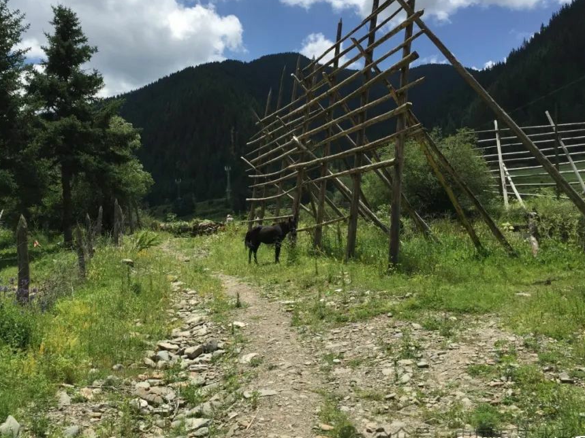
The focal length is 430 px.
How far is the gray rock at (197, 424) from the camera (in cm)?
473.0
